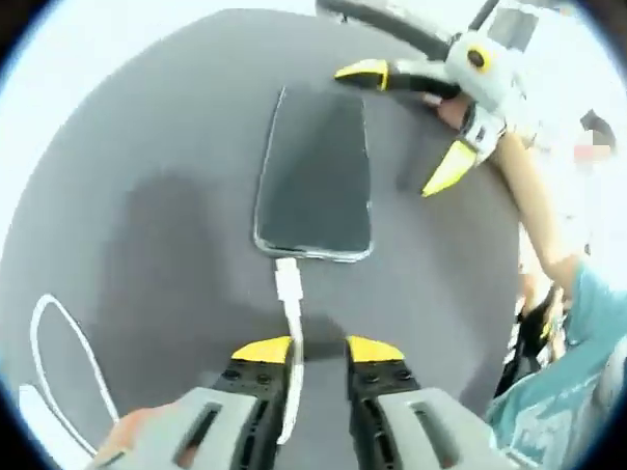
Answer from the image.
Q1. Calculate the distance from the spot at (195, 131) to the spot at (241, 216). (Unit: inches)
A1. 3.6 inches.

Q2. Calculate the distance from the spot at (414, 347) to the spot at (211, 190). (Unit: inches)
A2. 7.1 inches.

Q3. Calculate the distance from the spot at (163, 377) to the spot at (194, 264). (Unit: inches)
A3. 3.1 inches.

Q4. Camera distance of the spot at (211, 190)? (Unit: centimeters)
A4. 13.7 centimeters.

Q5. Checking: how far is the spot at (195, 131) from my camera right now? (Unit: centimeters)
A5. 14.9 centimeters.

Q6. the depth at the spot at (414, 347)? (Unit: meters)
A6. 0.131 meters.

